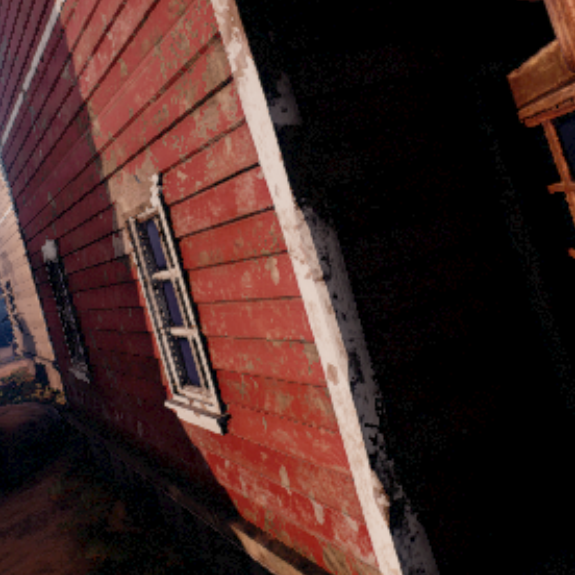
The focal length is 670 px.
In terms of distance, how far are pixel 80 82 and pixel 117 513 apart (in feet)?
14.8

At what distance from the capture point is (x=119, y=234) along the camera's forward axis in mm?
5397

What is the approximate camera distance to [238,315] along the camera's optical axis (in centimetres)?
379

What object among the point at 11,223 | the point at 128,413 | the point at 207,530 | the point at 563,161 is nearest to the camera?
the point at 563,161

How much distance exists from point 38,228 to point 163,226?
4.89 m

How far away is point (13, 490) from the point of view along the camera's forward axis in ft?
35.2

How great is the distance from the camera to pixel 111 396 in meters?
7.36

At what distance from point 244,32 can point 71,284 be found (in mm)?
5444

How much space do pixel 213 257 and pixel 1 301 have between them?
5096 centimetres

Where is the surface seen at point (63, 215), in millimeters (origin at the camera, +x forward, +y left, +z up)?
(7071, 2437, 812)

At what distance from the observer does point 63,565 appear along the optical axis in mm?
7466

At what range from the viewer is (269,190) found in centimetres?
299

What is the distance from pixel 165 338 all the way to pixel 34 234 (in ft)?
15.4

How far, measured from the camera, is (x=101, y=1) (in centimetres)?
424

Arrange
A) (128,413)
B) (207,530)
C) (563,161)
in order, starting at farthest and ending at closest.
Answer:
(128,413) > (207,530) > (563,161)

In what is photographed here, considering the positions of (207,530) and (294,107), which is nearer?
(294,107)

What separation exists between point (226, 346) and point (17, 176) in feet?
20.1

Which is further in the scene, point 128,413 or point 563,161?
point 128,413

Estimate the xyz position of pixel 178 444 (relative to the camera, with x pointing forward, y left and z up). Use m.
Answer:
(5.60, 0.90, -1.21)

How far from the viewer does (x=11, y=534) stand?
347 inches

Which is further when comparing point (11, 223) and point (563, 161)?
point (11, 223)

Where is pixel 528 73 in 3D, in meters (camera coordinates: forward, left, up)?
(2.69, -0.99, 0.89)

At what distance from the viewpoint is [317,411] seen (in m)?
3.31
